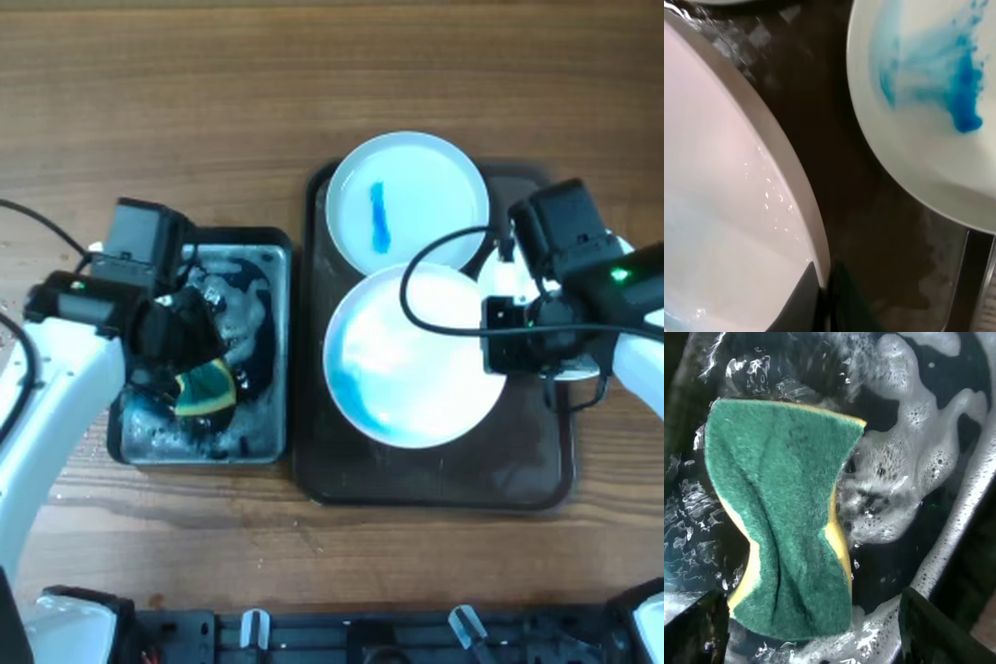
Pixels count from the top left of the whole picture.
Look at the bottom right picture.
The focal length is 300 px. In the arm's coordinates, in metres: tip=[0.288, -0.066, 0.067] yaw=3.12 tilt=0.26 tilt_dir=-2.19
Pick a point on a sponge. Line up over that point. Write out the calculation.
Sponge: pixel (781, 516)
Going straight down, the gripper lands at: (797, 549)
Gap right in the picture ≈ -0.007 m
Gap up in the picture ≈ 0.016 m
Picture right, in the arm's axes = (cos(yaw), sin(yaw)) = (cos(3.12), sin(3.12)) = (-1.000, 0.022)
Picture up, in the arm's axes = (-sin(yaw), cos(yaw)) = (-0.022, -1.000)
Move = gap right × picture right + gap up × picture up = -0.007 × (-1.000, 0.022) + 0.016 × (-0.022, -1.000) = (0.007, -0.016) m
Goal = tip + move = (0.288, -0.066) + (0.007, -0.016) = (0.295, -0.082) m
Distance to move = √(0.007² + (-0.016)²) = 0.017 m
Lined up to begin with (within 0.02 m)? 0.017 < 0.02, so yes
